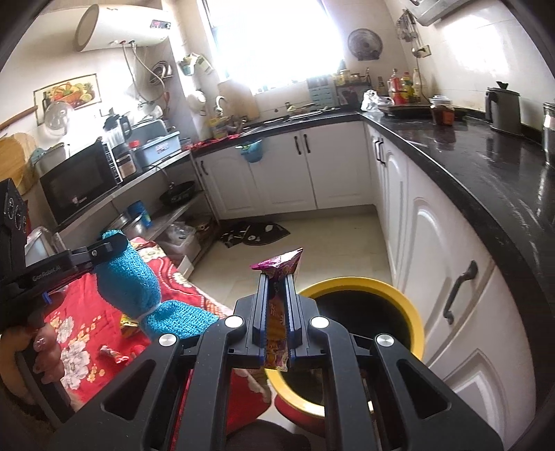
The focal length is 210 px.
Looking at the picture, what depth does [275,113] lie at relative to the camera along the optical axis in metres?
1.71

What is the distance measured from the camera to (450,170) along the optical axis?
193 mm

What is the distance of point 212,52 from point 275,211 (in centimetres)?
169.5

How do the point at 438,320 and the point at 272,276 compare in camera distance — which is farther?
the point at 438,320

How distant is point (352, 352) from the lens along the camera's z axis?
0.06 metres

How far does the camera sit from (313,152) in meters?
1.29

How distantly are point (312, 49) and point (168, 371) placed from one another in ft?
6.80

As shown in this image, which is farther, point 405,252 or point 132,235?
point 132,235

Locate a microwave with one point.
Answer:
(76, 180)

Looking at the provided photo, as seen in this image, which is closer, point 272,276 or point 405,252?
point 272,276

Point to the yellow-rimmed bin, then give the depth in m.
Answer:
(412,308), 0.290 m

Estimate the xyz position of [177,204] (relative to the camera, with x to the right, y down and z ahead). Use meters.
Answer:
(-0.745, -0.180, 1.477)

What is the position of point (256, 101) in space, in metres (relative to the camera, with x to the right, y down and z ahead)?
(-0.177, -1.152, 1.692)

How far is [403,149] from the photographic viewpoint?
1.219 ft

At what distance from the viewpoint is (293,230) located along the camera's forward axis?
1.55 metres

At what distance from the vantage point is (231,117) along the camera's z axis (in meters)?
1.67

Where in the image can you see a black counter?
(486, 162)

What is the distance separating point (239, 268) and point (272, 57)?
180.5 cm

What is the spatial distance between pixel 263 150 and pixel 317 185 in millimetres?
437

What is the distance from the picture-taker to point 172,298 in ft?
1.32
